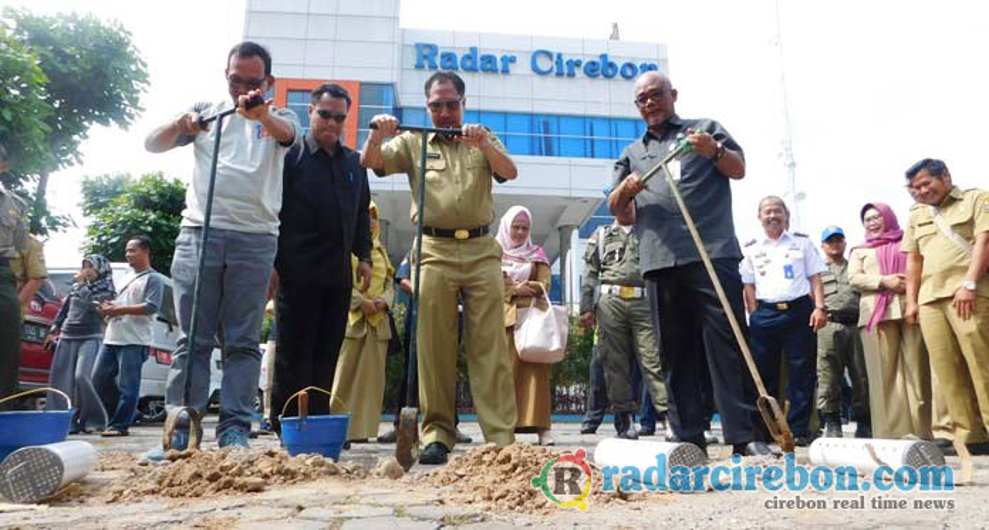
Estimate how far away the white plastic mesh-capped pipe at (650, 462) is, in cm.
231.2
